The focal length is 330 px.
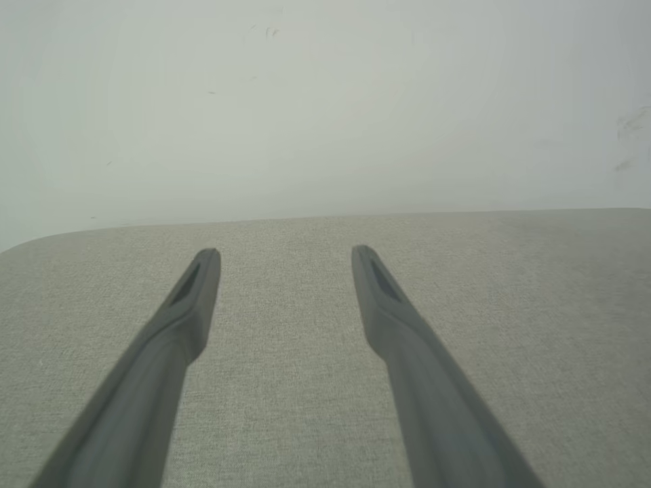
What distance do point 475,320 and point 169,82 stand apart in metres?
0.58

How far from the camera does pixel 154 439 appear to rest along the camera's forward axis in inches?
2.42

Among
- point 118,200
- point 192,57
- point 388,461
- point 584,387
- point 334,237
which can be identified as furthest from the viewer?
point 118,200

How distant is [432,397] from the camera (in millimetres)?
63

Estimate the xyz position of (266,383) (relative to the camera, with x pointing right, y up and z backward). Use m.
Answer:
(-0.043, -0.101, -0.240)

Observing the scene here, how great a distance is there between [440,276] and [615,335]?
0.491ft

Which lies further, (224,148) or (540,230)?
(224,148)

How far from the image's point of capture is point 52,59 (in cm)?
49.4

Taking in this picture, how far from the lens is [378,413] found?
0.23m

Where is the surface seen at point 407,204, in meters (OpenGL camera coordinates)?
(0.172, 0.085, -0.707)

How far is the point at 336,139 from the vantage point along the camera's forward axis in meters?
0.62

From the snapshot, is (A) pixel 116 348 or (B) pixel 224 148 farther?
(B) pixel 224 148

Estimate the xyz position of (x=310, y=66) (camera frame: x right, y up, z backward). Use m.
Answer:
(-0.026, 0.307, -0.556)

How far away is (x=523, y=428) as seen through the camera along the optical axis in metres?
0.22

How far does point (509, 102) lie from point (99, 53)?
73.7 centimetres

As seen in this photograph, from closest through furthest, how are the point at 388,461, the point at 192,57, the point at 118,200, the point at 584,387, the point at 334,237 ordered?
the point at 388,461 → the point at 584,387 → the point at 334,237 → the point at 192,57 → the point at 118,200

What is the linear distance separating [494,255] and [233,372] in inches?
12.49

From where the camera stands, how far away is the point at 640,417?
232 millimetres

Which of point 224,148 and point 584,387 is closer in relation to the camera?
point 584,387

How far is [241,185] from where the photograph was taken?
0.64 m

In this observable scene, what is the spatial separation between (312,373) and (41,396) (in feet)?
0.65

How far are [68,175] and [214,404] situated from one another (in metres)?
0.61

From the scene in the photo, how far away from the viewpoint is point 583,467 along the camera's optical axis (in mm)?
206
